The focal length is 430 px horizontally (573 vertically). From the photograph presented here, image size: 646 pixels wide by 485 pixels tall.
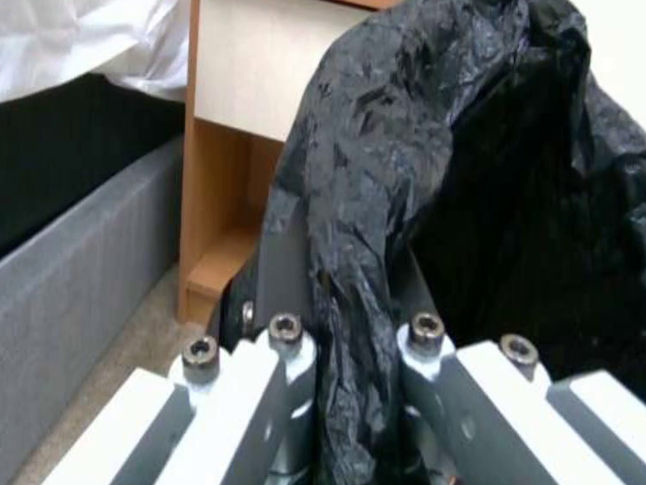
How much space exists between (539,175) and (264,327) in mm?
159

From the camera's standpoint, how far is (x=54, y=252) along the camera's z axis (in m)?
0.47

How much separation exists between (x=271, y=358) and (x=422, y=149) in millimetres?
64

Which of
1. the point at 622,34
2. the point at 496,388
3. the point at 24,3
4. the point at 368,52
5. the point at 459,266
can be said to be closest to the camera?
the point at 496,388

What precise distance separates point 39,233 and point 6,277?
0.221 feet

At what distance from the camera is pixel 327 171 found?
0.12 m

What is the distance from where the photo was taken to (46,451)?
0.49 meters

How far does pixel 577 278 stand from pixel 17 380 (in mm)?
508

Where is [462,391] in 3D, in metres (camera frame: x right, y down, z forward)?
(0.026, 0.021, 0.083)

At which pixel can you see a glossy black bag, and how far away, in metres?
[482, 180], 0.194 metres

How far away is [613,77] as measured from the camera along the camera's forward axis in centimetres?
79.6

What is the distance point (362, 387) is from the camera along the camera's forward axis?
9.3 cm

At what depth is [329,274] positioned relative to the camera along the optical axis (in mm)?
101

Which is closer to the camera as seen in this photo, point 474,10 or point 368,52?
point 368,52

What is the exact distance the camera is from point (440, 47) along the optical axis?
0.15m

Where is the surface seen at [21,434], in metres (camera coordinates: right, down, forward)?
(-0.340, 0.162, 0.451)

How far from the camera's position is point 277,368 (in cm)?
8.4

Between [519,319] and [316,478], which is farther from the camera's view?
[519,319]
